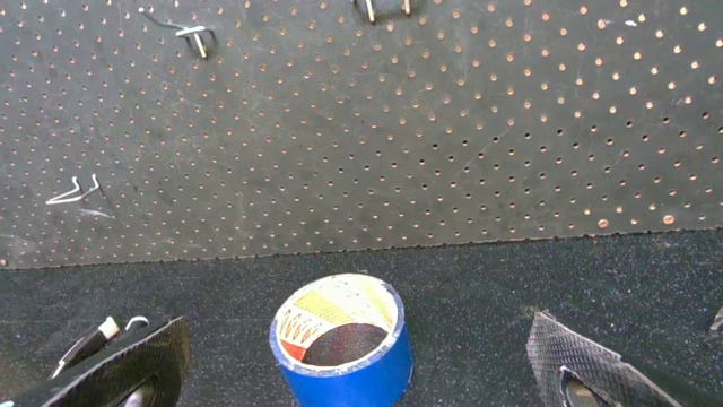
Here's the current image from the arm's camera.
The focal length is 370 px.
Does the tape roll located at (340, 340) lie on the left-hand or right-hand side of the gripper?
For the tape roll located at (340, 340), it's left.
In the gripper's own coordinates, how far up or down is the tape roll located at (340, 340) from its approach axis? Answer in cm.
Estimate: 16.0 cm down.
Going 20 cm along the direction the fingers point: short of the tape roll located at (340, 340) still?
no
